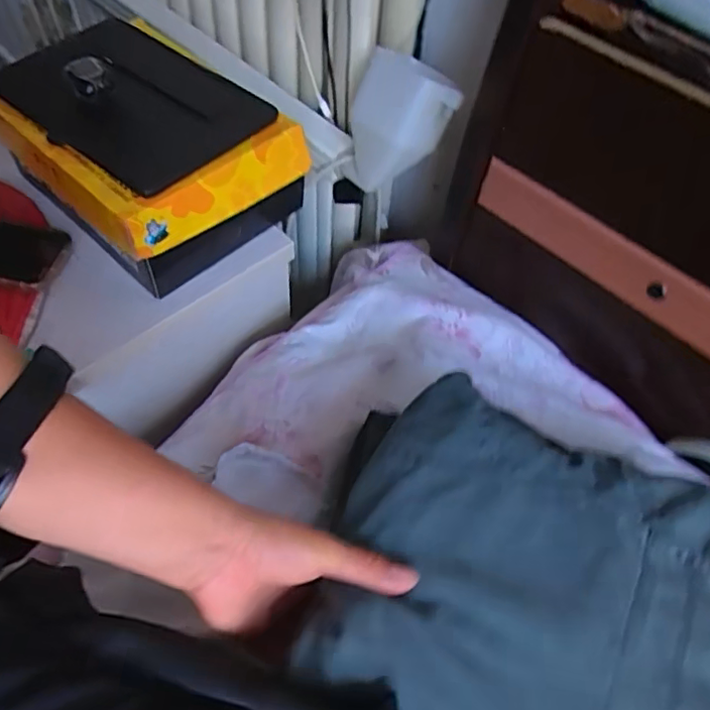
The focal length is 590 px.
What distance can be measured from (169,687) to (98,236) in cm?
47.0

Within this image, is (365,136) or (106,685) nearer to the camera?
(106,685)

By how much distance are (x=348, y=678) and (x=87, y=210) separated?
1.474 feet

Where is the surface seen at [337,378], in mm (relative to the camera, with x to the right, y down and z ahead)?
(-18, 24, 571)

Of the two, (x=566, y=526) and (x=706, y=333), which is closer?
(x=566, y=526)

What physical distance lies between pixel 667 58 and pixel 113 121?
1.601 feet

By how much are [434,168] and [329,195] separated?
0.550ft

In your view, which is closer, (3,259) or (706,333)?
(706,333)

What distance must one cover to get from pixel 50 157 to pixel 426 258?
40.5cm

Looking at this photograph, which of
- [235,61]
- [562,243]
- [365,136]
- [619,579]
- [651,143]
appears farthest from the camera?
[235,61]

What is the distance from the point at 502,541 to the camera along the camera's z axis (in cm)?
38.4

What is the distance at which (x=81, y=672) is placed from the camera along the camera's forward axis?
12.92 inches

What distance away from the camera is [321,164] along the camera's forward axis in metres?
0.69

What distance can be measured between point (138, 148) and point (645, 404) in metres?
0.57

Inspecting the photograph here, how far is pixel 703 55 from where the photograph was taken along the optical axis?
1.471ft

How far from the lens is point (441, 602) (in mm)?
344

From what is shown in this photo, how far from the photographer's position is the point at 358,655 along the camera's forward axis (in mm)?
307

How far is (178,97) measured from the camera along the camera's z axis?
0.60 m

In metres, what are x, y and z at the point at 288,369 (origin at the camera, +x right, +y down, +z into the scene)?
(-0.068, 0.016, 0.589)

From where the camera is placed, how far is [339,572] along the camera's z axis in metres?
0.34

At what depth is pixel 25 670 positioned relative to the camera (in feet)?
1.06

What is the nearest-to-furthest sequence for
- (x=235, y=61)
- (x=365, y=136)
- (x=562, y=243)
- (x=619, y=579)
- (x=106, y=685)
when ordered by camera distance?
(x=106, y=685)
(x=619, y=579)
(x=562, y=243)
(x=365, y=136)
(x=235, y=61)

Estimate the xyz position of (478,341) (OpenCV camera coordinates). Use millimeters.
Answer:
(127, -13, 616)
